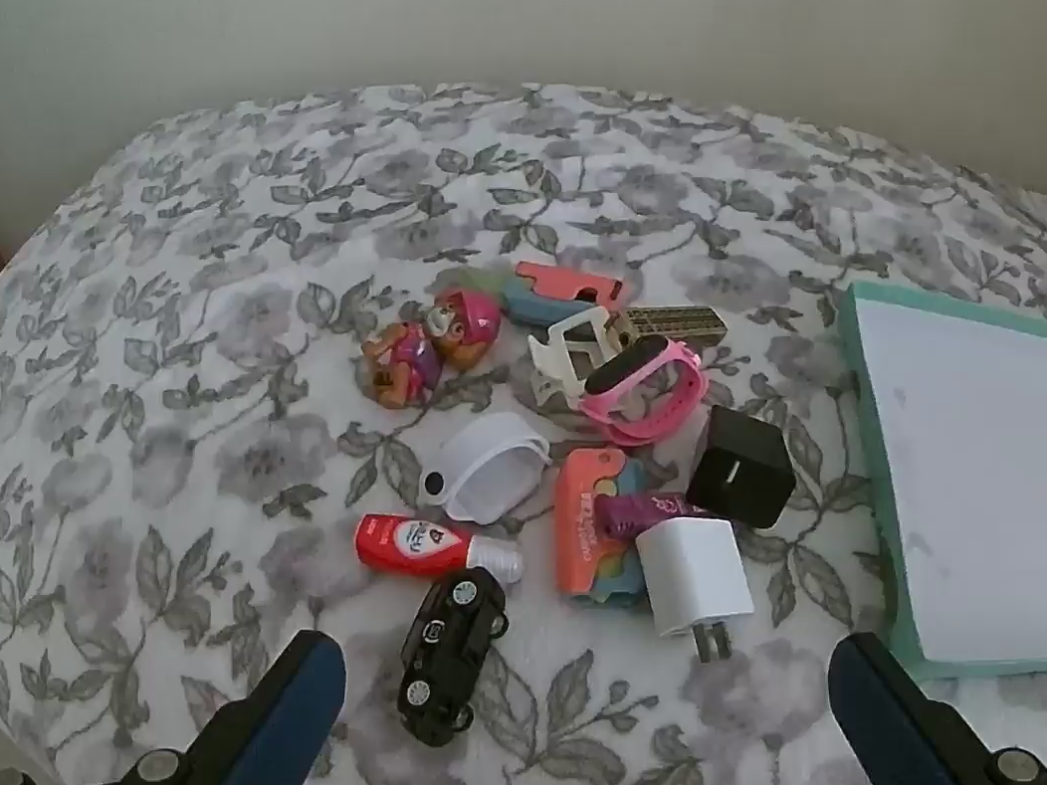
Query: What's the distance from my viewpoint to the pink toy located at [466, 319]?
Result: 31.4 cm.
Query: Does the pink toy located at [466, 319] measure less than 2 cm from side to side? Yes or no?
Result: No.
Query: From where this photo was taken, how far away is the small black toy car located at [461, 616]?
Result: 23.2 cm.
